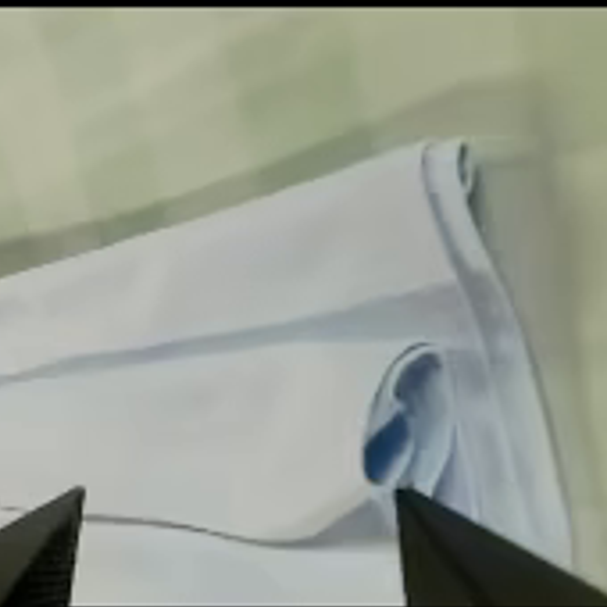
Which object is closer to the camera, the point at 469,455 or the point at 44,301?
the point at 469,455

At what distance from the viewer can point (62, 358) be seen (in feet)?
1.021

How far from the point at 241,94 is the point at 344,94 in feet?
0.116

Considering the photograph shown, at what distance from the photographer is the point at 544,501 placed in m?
0.205

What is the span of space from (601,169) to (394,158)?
0.048m

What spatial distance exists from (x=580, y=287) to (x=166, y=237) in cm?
13.0

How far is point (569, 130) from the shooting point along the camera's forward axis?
0.182m

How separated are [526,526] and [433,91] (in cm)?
11.0

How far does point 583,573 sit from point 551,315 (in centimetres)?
6.5

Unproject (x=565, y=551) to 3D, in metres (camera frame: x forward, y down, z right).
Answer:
(0.205, 0.061, 0.064)

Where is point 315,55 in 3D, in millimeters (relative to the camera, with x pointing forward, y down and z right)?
(217, -64, 3)

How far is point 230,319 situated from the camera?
0.253 m

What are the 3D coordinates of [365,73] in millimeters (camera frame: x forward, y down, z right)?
(209, -57, 15)

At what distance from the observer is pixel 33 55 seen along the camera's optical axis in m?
0.285

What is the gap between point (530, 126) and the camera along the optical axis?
0.187m

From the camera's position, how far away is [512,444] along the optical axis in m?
0.208

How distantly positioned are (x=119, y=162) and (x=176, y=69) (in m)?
0.041

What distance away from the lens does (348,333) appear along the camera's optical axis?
23.2 centimetres

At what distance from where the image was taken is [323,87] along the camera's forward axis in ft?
0.713

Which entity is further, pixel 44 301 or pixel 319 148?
pixel 44 301

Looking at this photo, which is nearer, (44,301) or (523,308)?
(523,308)
